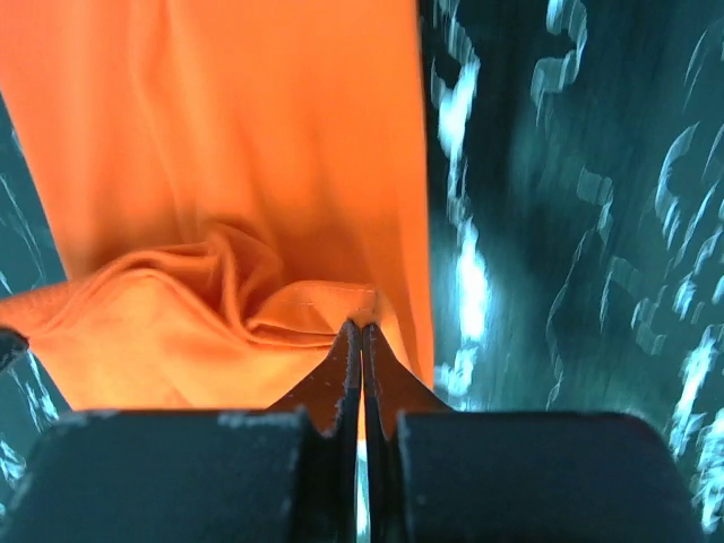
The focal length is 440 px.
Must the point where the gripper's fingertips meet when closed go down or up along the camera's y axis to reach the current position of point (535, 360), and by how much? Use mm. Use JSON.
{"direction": "down", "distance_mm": 22}

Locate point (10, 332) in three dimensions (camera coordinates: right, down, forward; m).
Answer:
(-0.156, 0.024, 0.192)

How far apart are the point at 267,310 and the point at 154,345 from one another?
0.213ft

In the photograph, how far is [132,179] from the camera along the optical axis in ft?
0.644

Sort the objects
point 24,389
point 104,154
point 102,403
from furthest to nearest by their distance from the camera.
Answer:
point 24,389 > point 102,403 > point 104,154

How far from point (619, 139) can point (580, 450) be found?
6.75 inches

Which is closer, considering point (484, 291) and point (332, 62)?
point (332, 62)

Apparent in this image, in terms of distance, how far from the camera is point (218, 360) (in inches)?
7.32

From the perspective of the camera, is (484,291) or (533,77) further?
(484,291)

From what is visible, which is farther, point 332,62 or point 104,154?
point 104,154

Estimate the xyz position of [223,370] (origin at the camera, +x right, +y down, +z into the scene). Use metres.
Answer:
(-0.061, 0.040, 0.188)

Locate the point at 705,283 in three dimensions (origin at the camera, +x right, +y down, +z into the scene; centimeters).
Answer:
(14.3, 0.3, 18.5)

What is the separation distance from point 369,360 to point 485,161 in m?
0.109

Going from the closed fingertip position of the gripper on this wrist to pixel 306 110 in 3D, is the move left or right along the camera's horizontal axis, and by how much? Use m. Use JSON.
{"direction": "left", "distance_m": 0.022}

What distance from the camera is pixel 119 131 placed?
189 mm

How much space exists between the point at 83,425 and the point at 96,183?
0.199m

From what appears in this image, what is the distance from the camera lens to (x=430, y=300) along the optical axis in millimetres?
210

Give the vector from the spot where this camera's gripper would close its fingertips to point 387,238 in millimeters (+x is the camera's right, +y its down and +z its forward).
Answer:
(11, -35, 37)

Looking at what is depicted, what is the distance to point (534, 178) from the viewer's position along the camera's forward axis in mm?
180

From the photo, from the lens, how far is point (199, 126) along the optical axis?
18.0 centimetres

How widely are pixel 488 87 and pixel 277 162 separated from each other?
8.8cm

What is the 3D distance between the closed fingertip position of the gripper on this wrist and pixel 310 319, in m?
0.022

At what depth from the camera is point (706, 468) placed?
22.4 cm

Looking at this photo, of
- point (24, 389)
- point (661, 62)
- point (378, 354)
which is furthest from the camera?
point (24, 389)

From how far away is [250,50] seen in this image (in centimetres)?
16.8

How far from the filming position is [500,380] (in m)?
0.224
